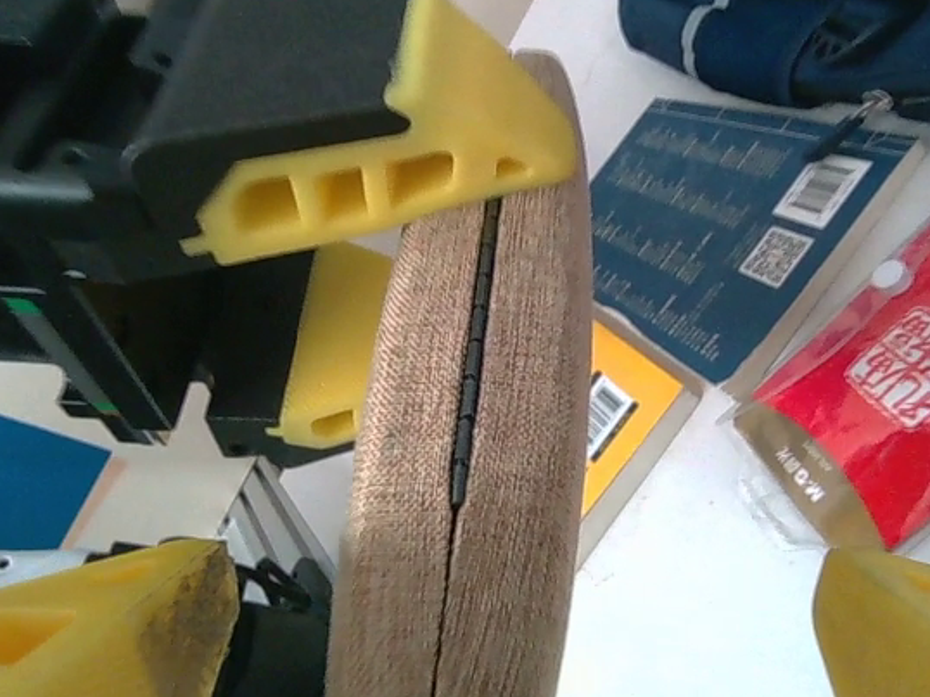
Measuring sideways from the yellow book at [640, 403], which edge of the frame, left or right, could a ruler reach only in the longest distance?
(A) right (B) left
(B)
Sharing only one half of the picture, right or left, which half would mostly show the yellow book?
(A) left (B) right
(B)
